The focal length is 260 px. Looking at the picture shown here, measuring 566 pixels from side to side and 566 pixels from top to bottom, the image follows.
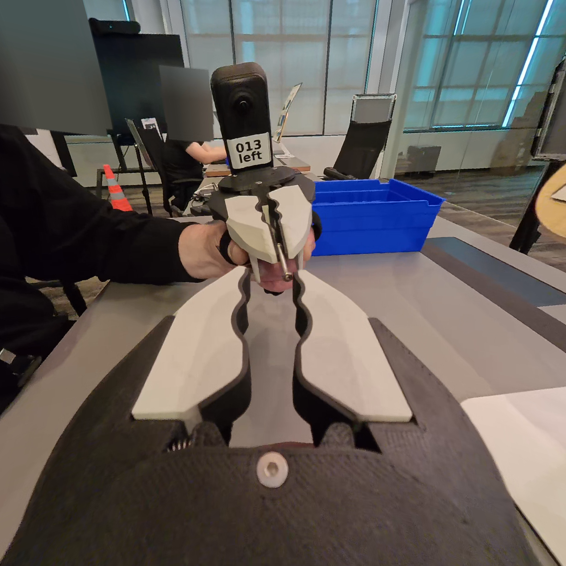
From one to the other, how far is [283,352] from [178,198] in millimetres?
2352

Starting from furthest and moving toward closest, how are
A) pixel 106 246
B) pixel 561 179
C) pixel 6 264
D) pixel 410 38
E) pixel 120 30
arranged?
pixel 410 38
pixel 120 30
pixel 106 246
pixel 6 264
pixel 561 179

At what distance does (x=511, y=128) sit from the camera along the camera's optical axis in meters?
4.875

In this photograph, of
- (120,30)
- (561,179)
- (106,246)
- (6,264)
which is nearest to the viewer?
(561,179)

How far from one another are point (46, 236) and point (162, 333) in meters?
0.373

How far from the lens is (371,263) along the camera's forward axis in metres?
0.483

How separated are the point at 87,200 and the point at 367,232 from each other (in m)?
0.449

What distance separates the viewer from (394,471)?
5.1 centimetres

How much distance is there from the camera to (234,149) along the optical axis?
24.5 cm

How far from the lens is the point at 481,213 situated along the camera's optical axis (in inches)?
128.11

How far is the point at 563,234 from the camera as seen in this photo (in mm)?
176

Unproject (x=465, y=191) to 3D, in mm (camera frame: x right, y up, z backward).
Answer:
(2792, 1403, -4155)

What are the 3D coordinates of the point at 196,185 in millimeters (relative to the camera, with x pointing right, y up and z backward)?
(-751, 846, -2246)

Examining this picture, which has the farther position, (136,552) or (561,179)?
(561,179)

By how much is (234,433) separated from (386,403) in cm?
19.0

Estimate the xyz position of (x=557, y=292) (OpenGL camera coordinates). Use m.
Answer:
(0.404, -0.014, -0.403)

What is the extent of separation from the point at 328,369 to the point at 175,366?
4.4 centimetres

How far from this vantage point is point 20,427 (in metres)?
0.215

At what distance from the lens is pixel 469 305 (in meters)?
0.372

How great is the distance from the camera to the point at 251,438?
0.212 m

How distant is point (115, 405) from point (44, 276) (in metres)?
0.435

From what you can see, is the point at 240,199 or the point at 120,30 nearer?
the point at 240,199

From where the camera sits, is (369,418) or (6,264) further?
(6,264)
